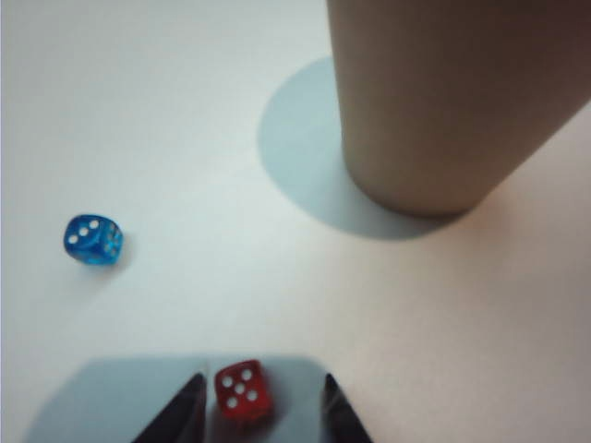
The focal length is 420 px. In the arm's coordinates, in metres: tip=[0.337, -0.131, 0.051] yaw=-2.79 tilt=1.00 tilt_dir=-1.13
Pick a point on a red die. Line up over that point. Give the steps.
Red die: at (243, 390)
Spot straight below the gripper: (268, 394)
Error right in the image ≈ -0.005 m
Error up in the image ≈ 0.000 m
Image right, in the arm's axes = (cos(yaw), sin(yaw)) = (cos(-2.79), sin(-2.79)) = (-0.939, -0.344)
Image up, in the arm's axes = (-sin(yaw), cos(yaw)) = (0.344, -0.939)
Move = error right · image right + error up · image up = -0.005 · (-0.939, -0.344) + 0.000 · (0.344, -0.939) = (0.005, 0.002) m
Target = tip + move = (0.337, -0.131) + (0.005, 0.002) = (0.342, -0.129) m
Length of the move = √(0.005² + 0.002²) = 0.005 m
Lined up before moving (within 0.02 m)? 0.005 < 0.02, so yes
